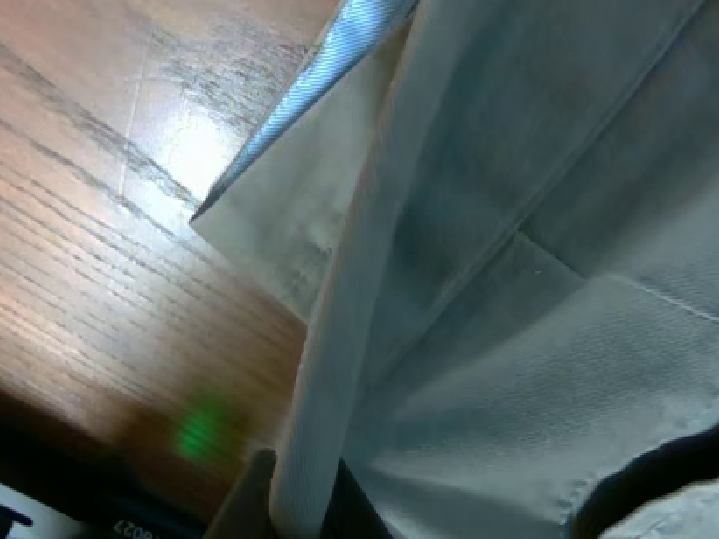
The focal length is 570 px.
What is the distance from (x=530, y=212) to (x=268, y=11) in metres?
0.096

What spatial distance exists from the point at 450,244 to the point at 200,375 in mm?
104

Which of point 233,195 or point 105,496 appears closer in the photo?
point 233,195

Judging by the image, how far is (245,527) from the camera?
0.065 metres

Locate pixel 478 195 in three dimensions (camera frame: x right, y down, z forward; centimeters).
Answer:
(3.5, -2.2, 17.7)

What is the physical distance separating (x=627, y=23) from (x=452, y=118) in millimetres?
50

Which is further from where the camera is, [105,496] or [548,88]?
[105,496]

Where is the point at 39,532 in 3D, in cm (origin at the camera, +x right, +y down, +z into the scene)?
(-12.6, 10.4, 20.9)

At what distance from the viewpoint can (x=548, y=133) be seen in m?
0.171

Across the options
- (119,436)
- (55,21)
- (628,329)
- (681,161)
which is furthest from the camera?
(119,436)

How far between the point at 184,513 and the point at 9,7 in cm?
20.5

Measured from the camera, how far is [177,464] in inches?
9.07

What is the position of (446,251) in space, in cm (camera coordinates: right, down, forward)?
(2.7, -0.6, 18.3)

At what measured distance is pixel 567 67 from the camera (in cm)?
16.3

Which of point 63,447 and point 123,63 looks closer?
point 123,63

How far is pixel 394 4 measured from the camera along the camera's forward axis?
15.0 cm

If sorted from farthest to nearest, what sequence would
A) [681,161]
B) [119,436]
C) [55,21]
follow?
[119,436] → [681,161] → [55,21]

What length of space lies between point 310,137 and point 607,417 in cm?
14.3

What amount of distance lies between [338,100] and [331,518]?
0.121 metres

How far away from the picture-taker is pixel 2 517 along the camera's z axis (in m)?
0.205

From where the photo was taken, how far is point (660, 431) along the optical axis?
21.5cm

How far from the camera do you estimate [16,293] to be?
19.1cm

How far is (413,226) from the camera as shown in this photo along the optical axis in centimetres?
17.9
